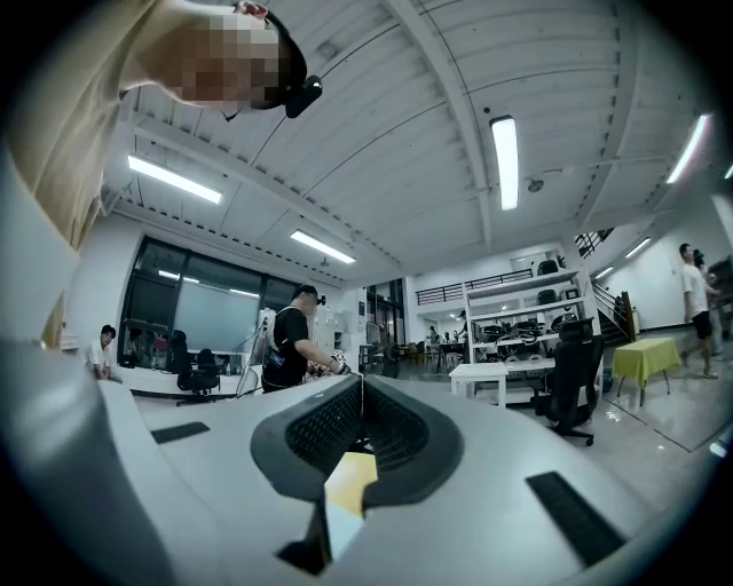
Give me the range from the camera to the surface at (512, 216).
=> 222 cm
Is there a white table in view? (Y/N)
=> Y
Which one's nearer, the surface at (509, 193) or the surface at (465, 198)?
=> the surface at (509, 193)
